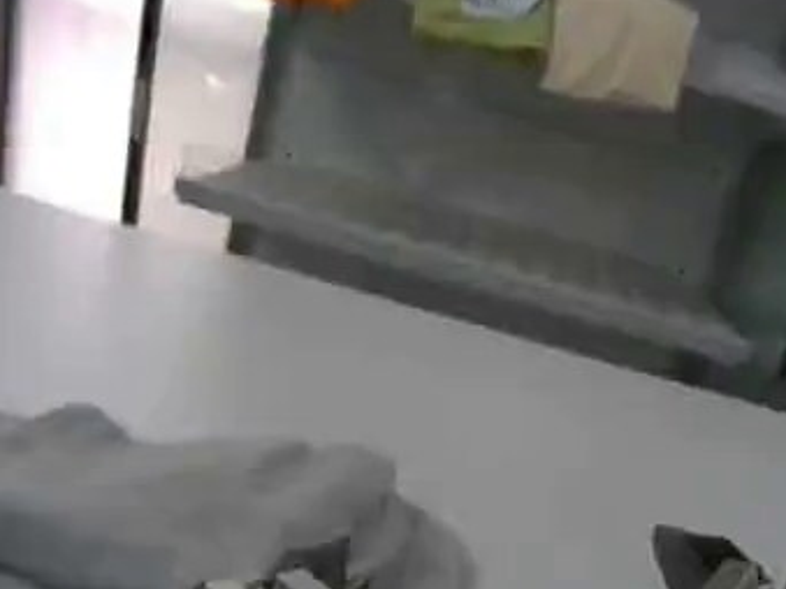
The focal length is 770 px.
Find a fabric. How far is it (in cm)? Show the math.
Pixel: (627, 31)
Endpoints: (554, 29), (686, 56)
Size in pixels = sqrt((686 - 554)^2 + (56 - 29)^2) = 135 px
Real size: about 18.4 cm
Depth = focal length * real size / size in pixels = 770 * 18.4 / 135 = 104.9 cm
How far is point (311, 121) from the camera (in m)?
1.469
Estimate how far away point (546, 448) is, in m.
0.453
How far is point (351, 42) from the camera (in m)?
1.419
